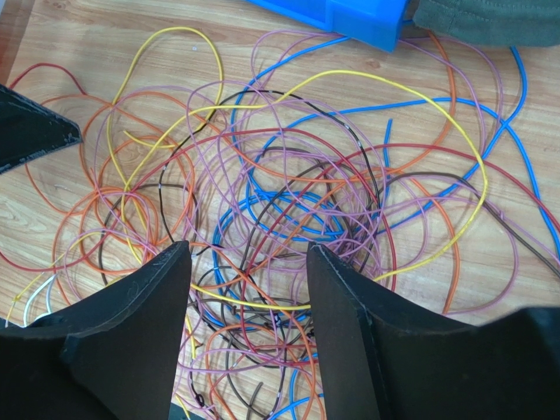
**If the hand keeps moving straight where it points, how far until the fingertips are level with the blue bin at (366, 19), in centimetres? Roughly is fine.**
13 centimetres.

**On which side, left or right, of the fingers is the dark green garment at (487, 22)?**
Right.

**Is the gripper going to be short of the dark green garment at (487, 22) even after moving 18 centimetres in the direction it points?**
Nope.

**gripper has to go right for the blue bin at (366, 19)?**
Yep.

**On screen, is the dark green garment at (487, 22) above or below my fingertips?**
Above.

